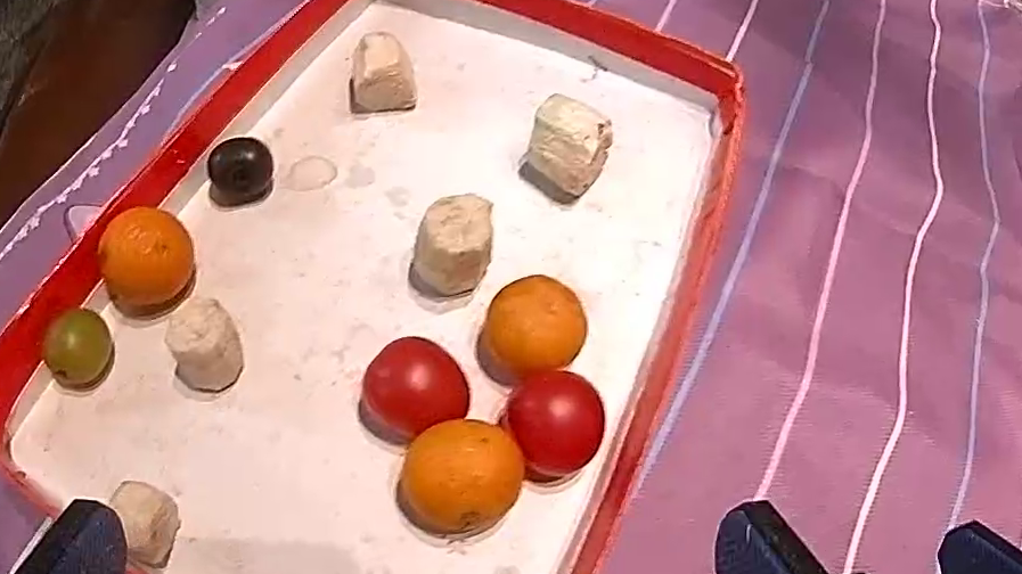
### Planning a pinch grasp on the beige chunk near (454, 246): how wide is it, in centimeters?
About 2.5 centimeters.

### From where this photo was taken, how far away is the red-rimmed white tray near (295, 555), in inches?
About 8.2 inches.

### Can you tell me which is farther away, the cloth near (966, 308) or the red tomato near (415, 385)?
The cloth.

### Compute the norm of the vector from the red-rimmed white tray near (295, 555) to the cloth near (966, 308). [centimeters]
About 30.9 centimeters.

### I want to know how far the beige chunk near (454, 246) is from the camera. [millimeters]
About 231 millimeters.

